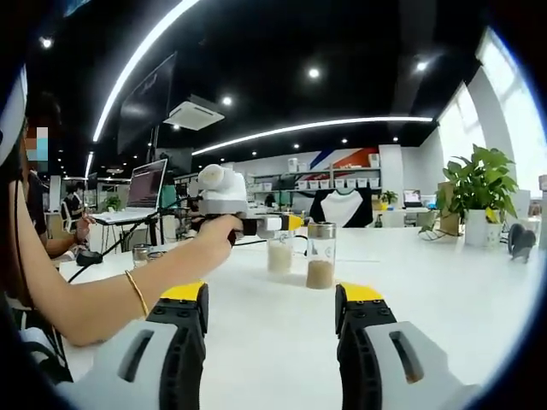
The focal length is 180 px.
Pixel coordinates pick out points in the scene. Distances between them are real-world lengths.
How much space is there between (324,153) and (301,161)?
0.777 m

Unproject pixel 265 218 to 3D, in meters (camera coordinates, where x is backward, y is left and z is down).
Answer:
(-0.279, 0.010, 0.020)

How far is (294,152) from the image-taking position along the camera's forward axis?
554.1 centimetres

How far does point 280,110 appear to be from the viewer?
11.626 ft

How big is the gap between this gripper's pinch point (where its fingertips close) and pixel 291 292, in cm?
20.4

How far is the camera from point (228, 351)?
148 mm

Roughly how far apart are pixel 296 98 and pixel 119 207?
12.456ft

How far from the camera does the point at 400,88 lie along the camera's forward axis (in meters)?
2.123

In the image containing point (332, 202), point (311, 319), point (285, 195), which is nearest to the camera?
point (311, 319)

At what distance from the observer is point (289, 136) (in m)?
4.965

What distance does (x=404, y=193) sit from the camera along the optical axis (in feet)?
8.108

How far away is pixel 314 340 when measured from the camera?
0.546ft

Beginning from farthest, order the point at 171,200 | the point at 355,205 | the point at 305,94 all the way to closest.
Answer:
the point at 305,94
the point at 171,200
the point at 355,205

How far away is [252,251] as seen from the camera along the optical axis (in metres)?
0.588

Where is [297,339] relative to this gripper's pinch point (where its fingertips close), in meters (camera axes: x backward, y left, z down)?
(-0.044, -0.020, 0.107)

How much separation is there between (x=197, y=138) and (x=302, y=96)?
3194mm

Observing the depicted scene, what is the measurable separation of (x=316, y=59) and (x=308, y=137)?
3075 millimetres

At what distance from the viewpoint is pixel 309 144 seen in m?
5.331

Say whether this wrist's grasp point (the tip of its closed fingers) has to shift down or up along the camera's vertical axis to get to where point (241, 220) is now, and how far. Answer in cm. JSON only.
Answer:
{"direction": "up", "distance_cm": 3.2}

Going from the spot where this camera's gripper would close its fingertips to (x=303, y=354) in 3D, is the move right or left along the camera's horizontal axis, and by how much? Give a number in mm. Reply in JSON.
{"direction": "right", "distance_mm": 23}

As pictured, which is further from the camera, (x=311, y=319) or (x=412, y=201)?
(x=412, y=201)

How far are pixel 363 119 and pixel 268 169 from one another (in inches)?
126.64

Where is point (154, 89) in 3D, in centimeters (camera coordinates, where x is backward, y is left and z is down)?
(-55.9, 53.2, -52.3)

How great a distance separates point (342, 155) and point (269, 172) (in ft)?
7.443

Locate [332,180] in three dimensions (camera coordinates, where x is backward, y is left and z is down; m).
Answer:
(-4.893, -1.697, -0.690)

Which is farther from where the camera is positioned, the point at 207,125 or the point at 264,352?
the point at 207,125
